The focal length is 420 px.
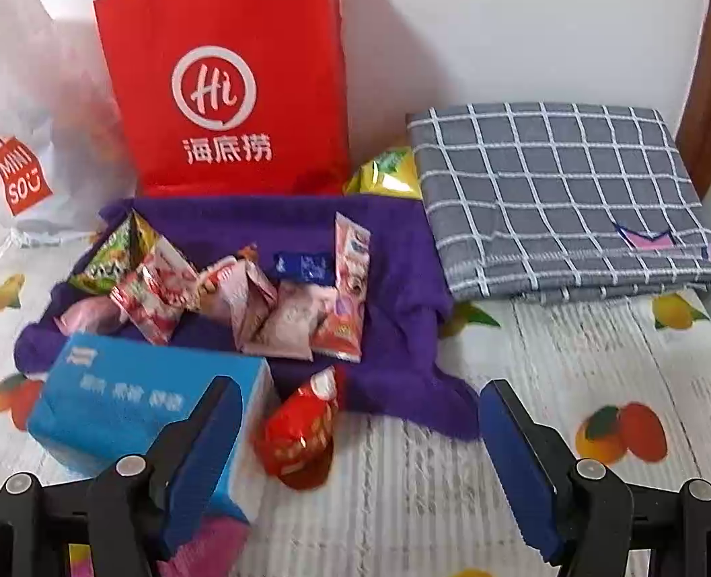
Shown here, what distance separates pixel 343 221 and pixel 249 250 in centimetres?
8.3

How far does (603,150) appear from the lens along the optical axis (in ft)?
1.271

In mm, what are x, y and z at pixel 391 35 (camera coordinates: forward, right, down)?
(382, 38, -269)

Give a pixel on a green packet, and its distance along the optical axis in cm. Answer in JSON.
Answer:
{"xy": [108, 259], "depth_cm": 30.1}

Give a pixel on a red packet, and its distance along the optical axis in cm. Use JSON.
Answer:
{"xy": [303, 428], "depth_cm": 21.6}

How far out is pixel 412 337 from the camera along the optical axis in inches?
11.12

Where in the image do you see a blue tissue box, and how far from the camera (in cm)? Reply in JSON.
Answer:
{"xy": [135, 411], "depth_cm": 20.3}

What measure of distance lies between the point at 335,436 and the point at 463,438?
0.083m

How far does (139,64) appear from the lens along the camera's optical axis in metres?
0.309

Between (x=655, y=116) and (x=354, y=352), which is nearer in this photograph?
(x=354, y=352)

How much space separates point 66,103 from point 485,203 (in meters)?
0.444

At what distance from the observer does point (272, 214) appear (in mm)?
407

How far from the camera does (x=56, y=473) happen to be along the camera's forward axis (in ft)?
0.732

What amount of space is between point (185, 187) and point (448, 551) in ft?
1.346

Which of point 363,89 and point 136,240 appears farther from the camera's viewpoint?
point 363,89

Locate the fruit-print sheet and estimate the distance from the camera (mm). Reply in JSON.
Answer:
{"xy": [418, 525], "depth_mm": 211}

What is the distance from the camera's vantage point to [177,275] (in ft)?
1.088

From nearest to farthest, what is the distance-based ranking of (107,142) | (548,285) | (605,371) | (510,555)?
1. (510,555)
2. (605,371)
3. (548,285)
4. (107,142)

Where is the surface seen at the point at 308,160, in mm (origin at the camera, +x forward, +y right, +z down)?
(380, -45, -122)

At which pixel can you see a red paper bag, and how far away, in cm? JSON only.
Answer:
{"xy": [229, 81], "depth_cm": 32.3}

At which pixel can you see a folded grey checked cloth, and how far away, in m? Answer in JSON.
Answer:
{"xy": [559, 202], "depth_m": 0.369}

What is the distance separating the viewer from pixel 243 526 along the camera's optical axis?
0.207m

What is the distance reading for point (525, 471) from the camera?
3.04 inches
